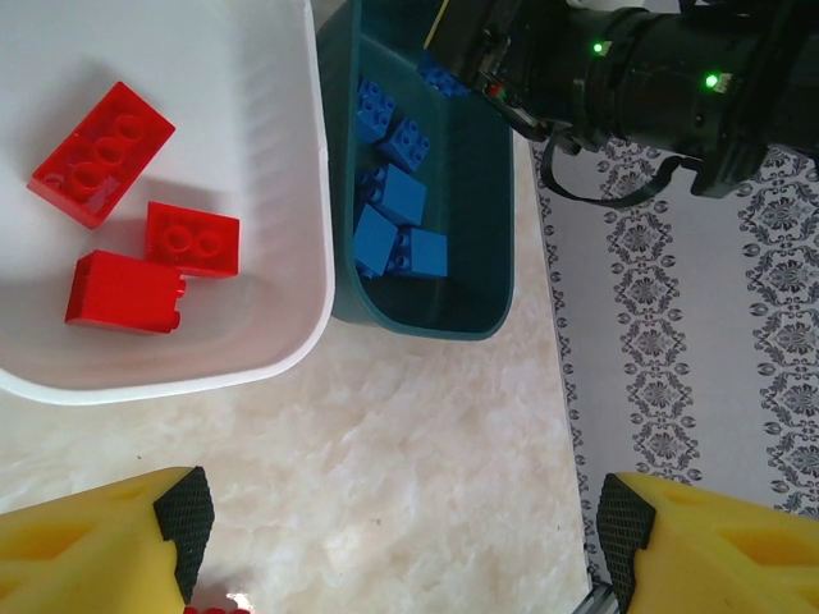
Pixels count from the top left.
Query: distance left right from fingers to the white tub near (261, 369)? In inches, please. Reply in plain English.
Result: Maybe 2.6 inches left.
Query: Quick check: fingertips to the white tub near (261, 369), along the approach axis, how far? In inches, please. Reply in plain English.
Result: About 5.1 inches.
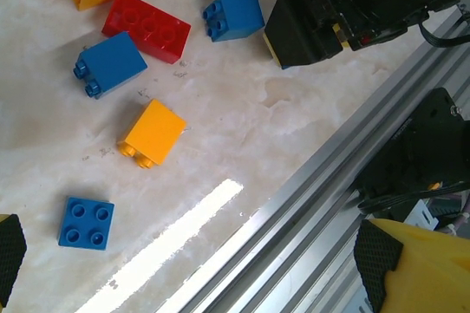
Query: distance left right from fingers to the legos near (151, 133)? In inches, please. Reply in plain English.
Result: Maybe 1.1 inches left.
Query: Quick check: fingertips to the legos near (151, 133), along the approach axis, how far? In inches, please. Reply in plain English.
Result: About 5.6 inches.
